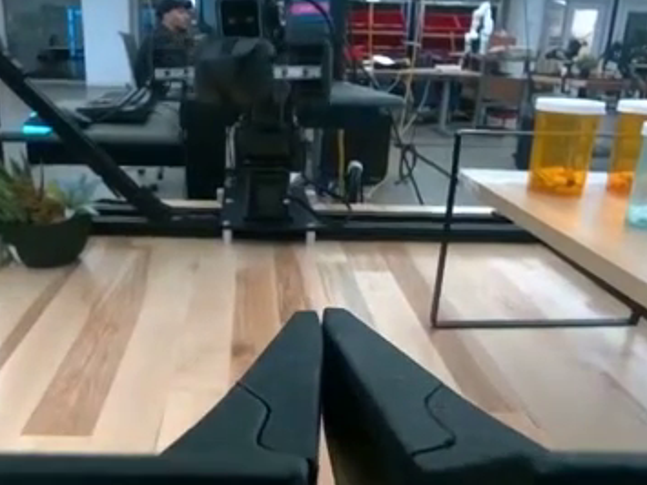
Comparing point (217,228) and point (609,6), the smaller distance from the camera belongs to point (217,228).
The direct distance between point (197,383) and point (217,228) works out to 32.0 centimeters.
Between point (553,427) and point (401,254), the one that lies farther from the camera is point (401,254).
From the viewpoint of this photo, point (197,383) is 41.5 centimeters away.
